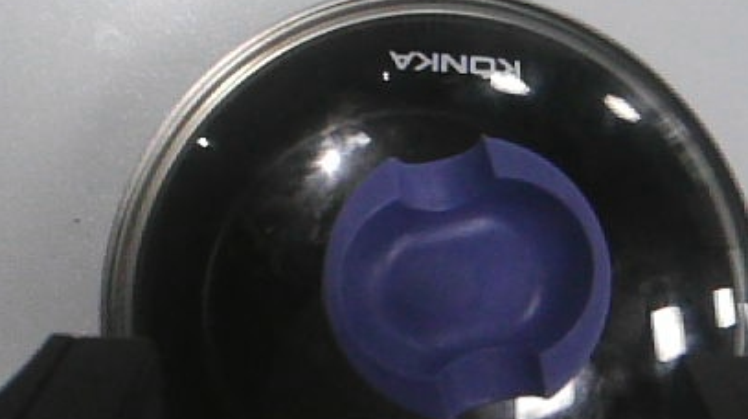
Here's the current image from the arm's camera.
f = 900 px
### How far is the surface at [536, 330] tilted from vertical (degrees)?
82

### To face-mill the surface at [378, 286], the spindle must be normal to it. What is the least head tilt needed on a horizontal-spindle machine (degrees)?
75

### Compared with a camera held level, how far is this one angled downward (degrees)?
80

